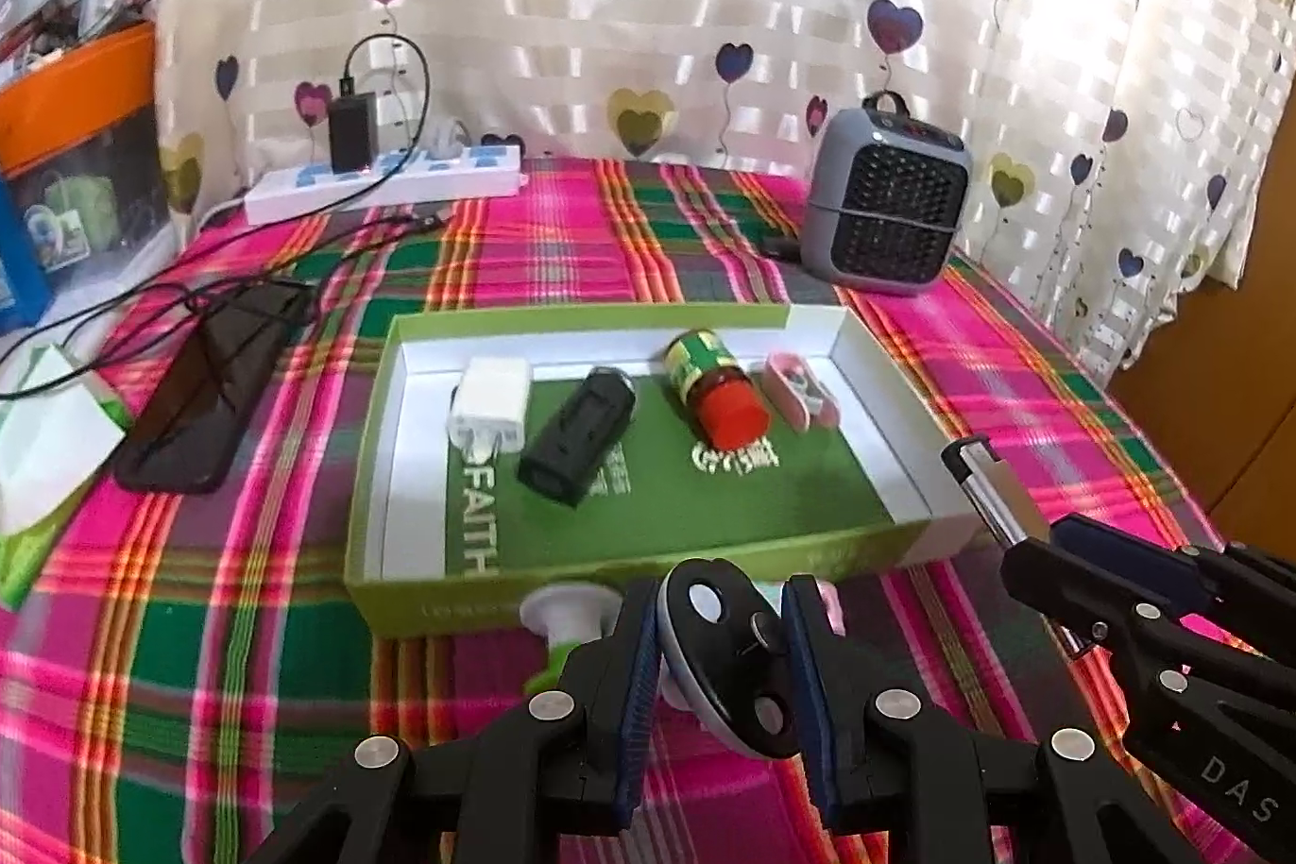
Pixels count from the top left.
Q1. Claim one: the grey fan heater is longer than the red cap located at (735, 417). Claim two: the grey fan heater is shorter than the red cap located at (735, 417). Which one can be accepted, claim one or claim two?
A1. claim one

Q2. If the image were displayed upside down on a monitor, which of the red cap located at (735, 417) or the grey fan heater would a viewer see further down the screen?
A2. the grey fan heater

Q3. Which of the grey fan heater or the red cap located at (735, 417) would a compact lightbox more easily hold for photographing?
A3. the red cap

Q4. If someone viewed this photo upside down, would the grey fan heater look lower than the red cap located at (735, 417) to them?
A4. yes

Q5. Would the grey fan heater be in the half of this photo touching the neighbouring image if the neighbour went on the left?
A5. no

